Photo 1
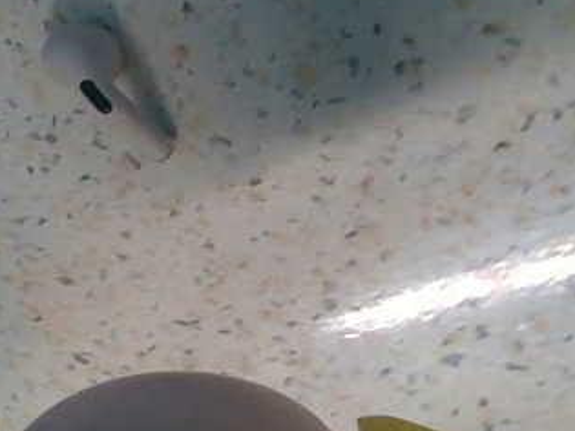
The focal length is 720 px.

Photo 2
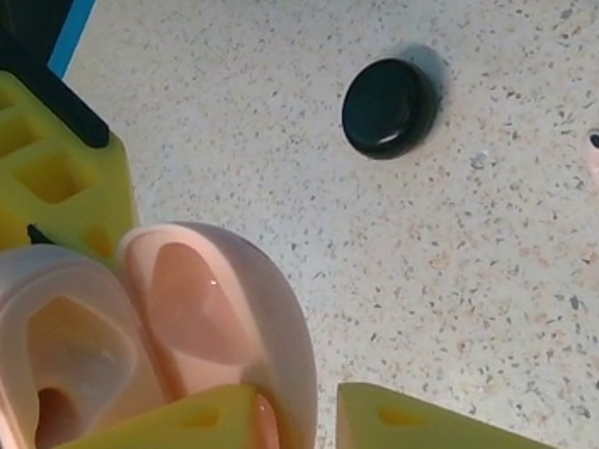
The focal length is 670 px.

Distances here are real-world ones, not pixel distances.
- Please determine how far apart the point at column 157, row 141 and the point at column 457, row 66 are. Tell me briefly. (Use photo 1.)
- Estimated: 5.7 centimetres.
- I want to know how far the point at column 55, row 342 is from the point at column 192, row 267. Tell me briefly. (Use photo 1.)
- Approximately 5.6 centimetres.
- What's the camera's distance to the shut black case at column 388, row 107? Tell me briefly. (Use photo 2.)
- Its depth is about 30.8 centimetres.
